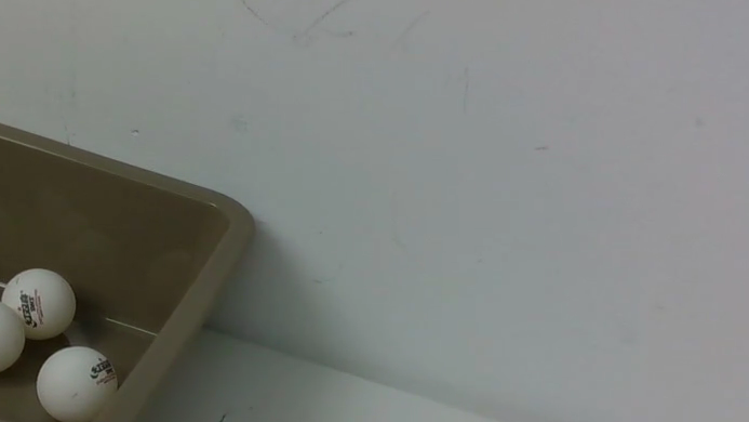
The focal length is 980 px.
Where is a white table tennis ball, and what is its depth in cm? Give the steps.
Location: (78, 381)
Opposite edges: (50, 413), (100, 353)
Span in the image = sqrt((100 - 50)^2 + (413 - 353)^2) = 78 px
Real span: about 3.9 cm
Distance from the camera = focal length * real span / span in the image = 980 * 3.9 / 78 = 49.0 cm
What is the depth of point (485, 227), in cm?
52.1
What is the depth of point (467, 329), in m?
0.561
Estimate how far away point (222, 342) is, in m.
0.591
